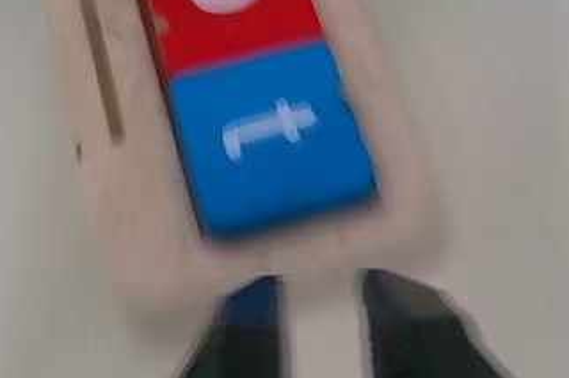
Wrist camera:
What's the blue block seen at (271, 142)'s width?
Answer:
29 mm
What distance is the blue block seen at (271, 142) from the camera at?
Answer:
118 mm
